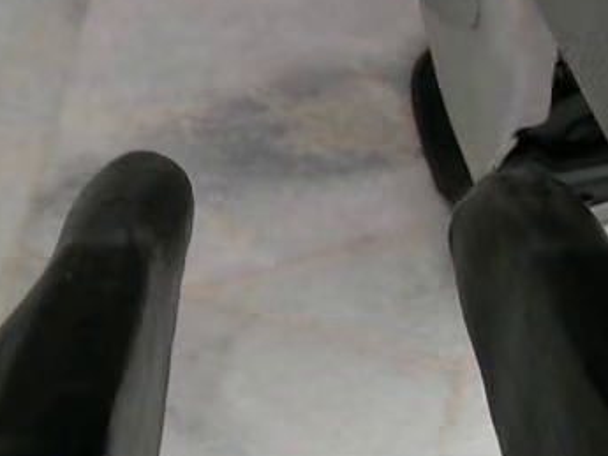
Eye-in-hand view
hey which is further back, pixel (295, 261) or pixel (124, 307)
Pixel (295, 261)
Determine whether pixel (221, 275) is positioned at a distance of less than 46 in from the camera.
Yes
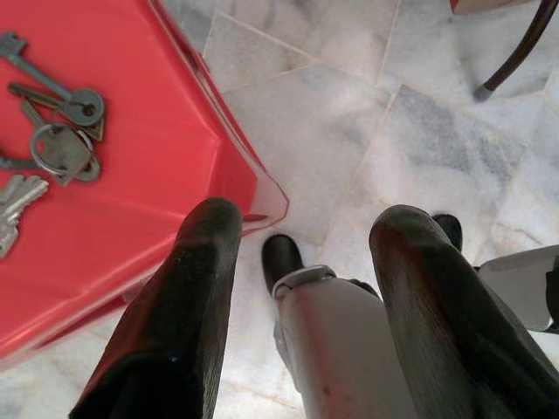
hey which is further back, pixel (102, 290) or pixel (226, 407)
Pixel (226, 407)
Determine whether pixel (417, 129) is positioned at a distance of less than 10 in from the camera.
No
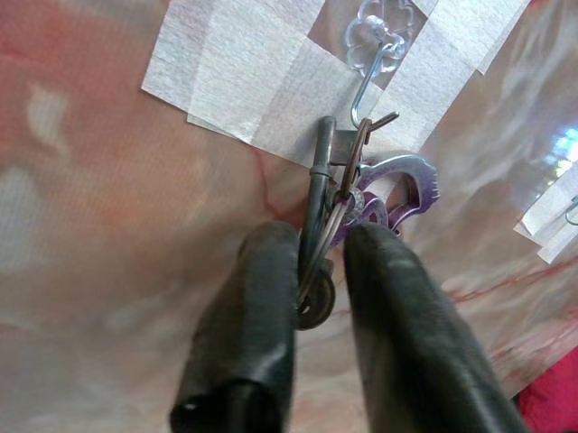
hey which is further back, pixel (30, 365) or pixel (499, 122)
Pixel (499, 122)
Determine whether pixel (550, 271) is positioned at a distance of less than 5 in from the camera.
No
